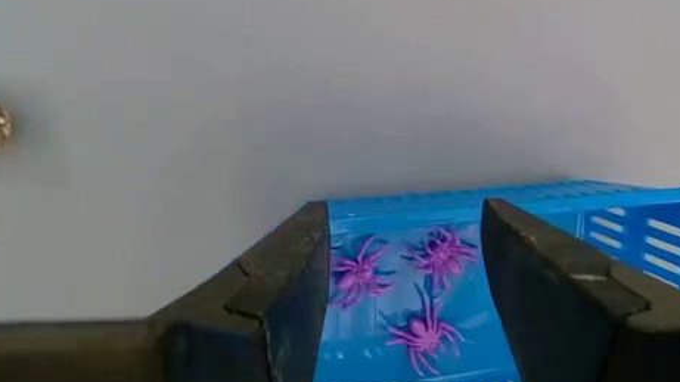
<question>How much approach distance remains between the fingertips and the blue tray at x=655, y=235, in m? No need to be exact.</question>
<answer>0.06</answer>
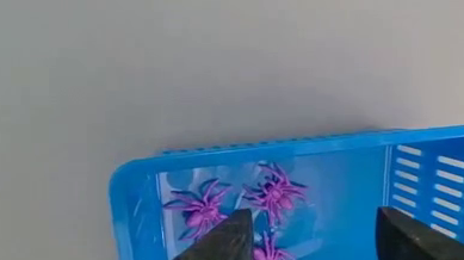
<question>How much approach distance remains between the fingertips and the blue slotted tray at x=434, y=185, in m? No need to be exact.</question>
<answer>0.08</answer>
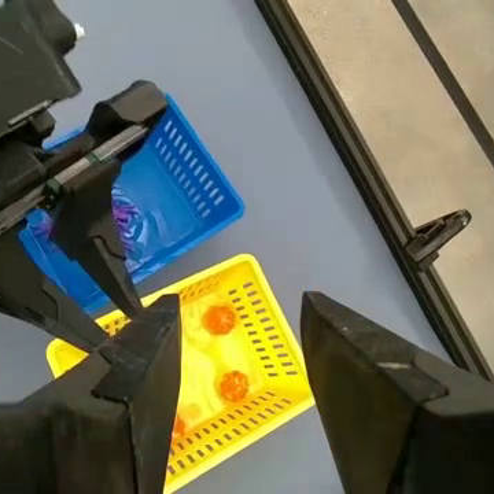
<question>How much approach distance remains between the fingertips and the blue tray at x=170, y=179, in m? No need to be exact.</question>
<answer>0.27</answer>
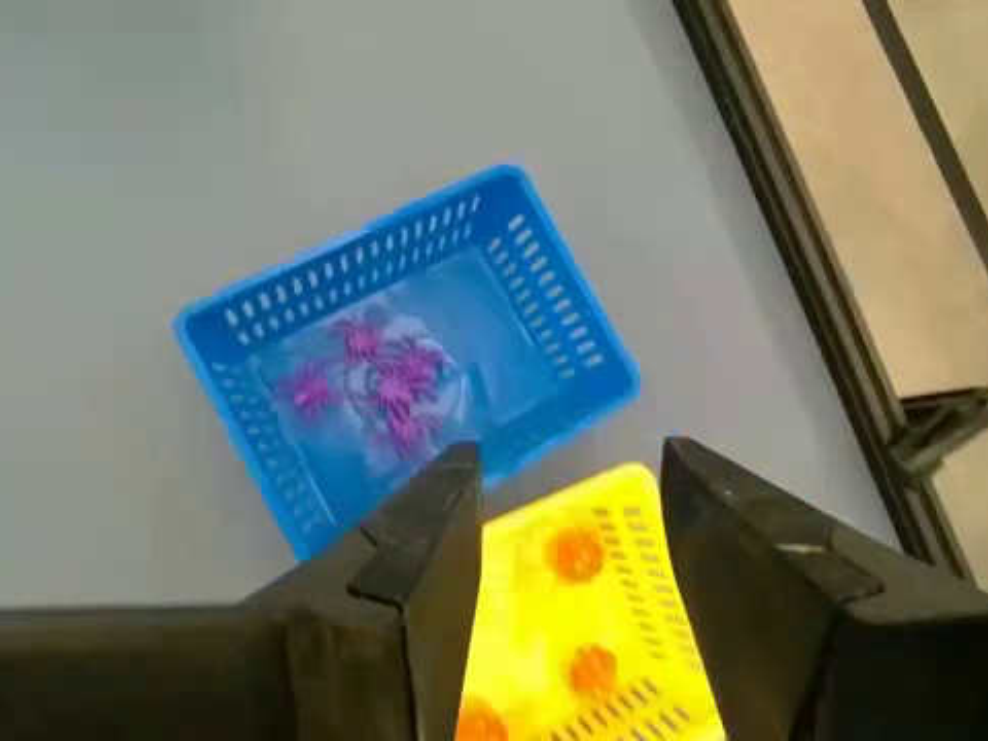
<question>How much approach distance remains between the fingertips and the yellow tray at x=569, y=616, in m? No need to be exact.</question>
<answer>0.15</answer>
